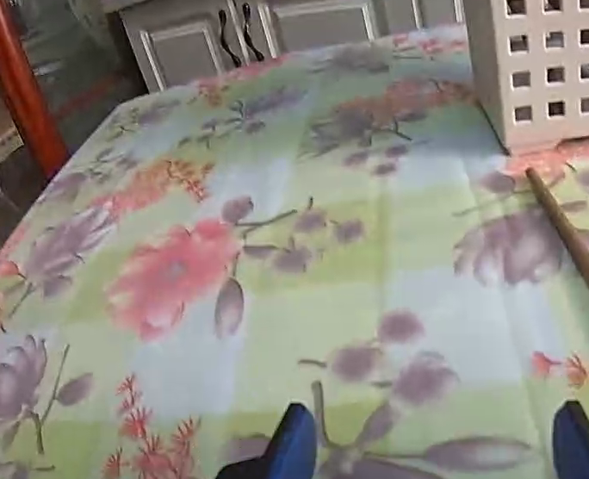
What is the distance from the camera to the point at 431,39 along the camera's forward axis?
1.392 ft

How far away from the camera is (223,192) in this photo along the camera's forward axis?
0.999 ft

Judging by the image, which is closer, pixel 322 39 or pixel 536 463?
pixel 536 463

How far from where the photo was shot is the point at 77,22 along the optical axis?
127.8cm

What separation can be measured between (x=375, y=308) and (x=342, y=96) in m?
0.214

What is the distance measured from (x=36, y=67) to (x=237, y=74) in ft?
3.260

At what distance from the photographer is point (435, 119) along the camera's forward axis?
0.987ft

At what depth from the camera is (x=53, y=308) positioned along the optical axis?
0.270 metres

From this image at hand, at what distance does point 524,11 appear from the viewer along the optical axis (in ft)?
0.656

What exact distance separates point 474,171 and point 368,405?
0.447 feet

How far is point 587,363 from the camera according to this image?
0.471 feet

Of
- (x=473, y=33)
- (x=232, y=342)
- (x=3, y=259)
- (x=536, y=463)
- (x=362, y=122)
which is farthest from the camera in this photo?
(x=3, y=259)

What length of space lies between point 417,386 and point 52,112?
136.3cm

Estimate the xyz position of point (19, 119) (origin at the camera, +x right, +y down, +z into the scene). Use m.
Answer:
(-0.694, -0.297, 1.162)

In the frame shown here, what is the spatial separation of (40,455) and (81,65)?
1354 millimetres

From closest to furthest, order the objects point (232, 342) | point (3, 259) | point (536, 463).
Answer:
point (536, 463)
point (232, 342)
point (3, 259)

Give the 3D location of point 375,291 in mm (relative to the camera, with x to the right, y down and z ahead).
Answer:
(31, 20, 201)

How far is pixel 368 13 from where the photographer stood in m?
0.818

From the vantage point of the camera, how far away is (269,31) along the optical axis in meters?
0.959

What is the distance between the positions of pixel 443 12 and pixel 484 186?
61.6cm

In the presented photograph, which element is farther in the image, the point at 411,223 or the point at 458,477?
the point at 411,223

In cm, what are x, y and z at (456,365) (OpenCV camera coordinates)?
(5.1, 4.1, 16.1)

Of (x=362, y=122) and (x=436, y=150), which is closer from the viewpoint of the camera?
(x=436, y=150)
